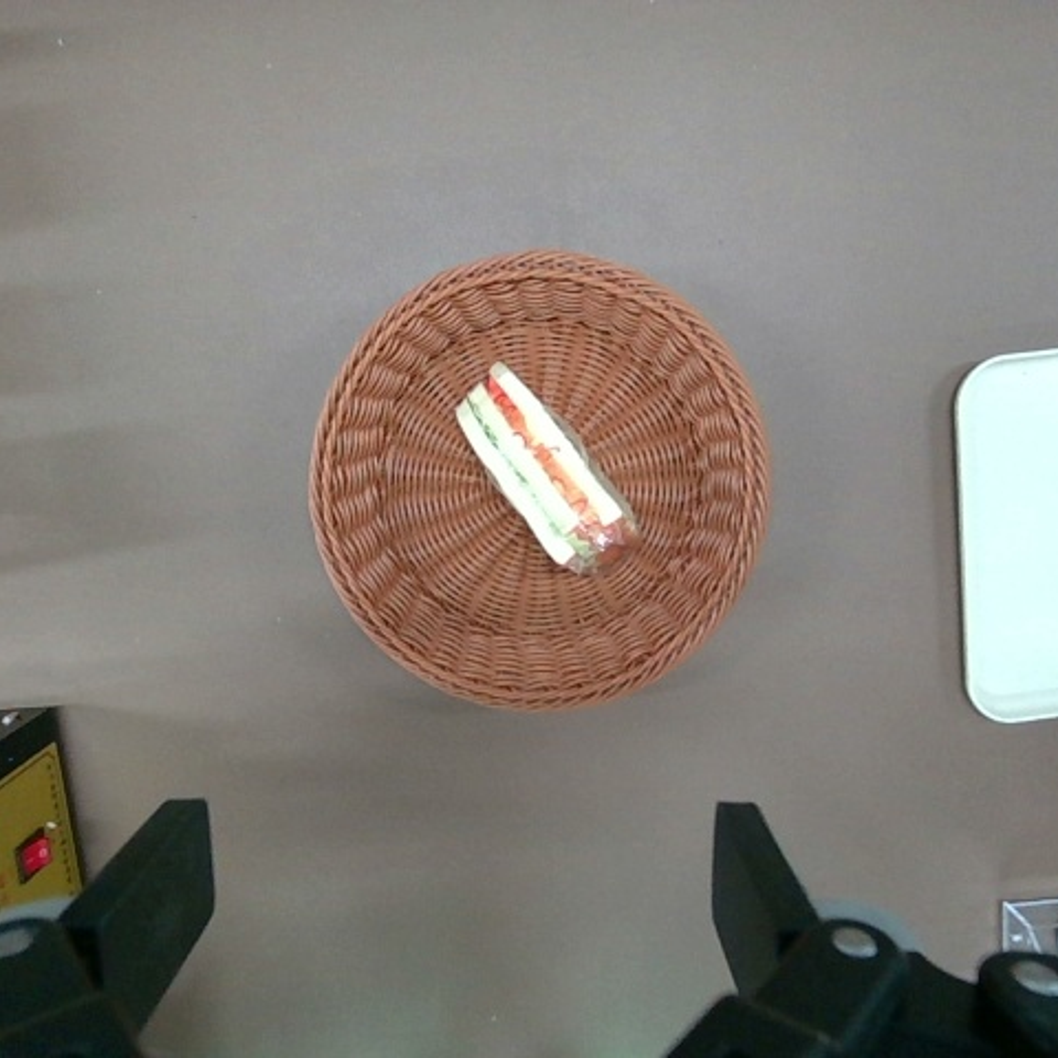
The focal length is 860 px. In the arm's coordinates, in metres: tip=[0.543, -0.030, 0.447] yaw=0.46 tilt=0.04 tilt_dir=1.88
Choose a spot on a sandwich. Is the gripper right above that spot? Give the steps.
Sandwich: at (545, 468)
Where the gripper would land: (508, 537)
Error right in the picture ≈ 0.024 m
Error up in the picture ≈ 0.052 m
Picture right, in the arm's axes = (cos(yaw), sin(yaw)) = (cos(0.46), sin(0.46)) = (0.896, 0.444)
Picture up, in the arm's axes = (-sin(yaw), cos(yaw)) = (-0.444, 0.896)
Move = error right · picture right + error up · picture up = 0.024 · (0.896, 0.444) + 0.052 · (-0.444, 0.896) = (-0.002, 0.057) m
New position = tip + move = (0.543, -0.030) + (-0.002, 0.057) = (0.541, 0.027) m
Length of the move = √((-0.002)² + 0.057²) = 0.057 m
Lined up (within 0.02 m)? 0.057 ≥ 0.02, so no
